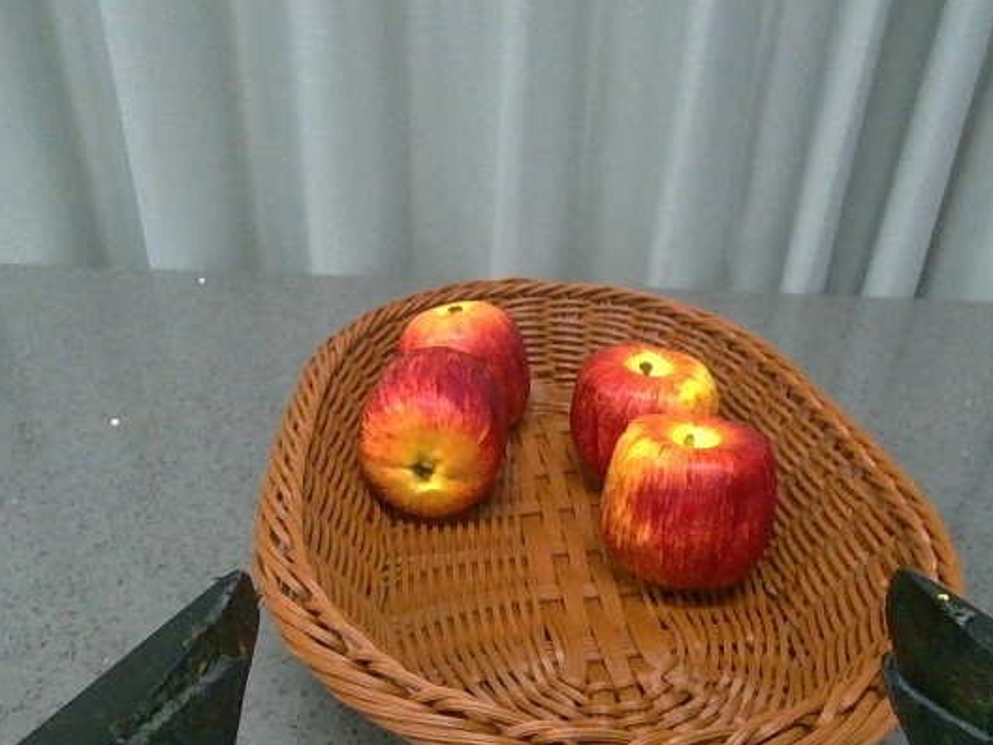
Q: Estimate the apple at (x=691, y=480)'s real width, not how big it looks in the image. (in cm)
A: Somewhere near 6.4 cm.
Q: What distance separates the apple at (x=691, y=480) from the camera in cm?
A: Close to 27.1 cm.
